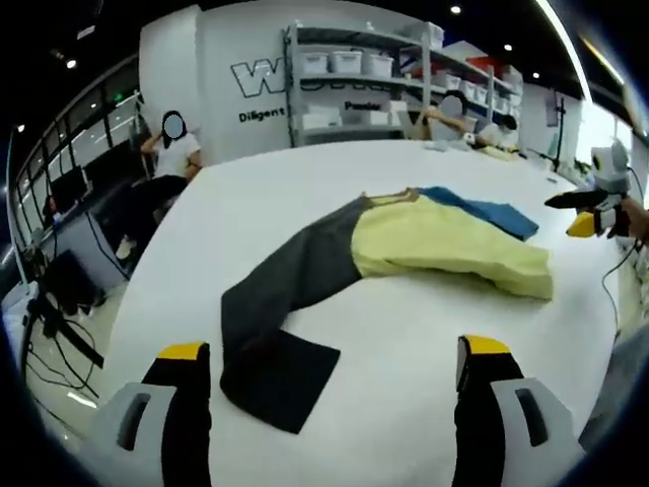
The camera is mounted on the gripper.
From where this photo was taken, how far away is point 428,334?
A. 516 millimetres
B. 859 millimetres
C. 186 millimetres
D. 310 millimetres
C.
Compute the depth of point 496,186 in camera coordinates.
A. 356 millimetres
B. 515 millimetres
B.
Which is the far one, point 267,125 or point 258,324?
A. point 258,324
B. point 267,125
B.
Now determine: point 192,159 or point 368,139, which is farther from the camera?
A. point 368,139
B. point 192,159
A.
What's the depth of point 259,350 in this frame?
A. 119 millimetres
B. 253 millimetres
C. 173 millimetres
D. 81 millimetres
C.
How far apart are point 267,125 and point 192,159 in real space, point to point?
A. 5845 millimetres
B. 3316 millimetres
C. 1067 millimetres
D. 1881 millimetres
C.
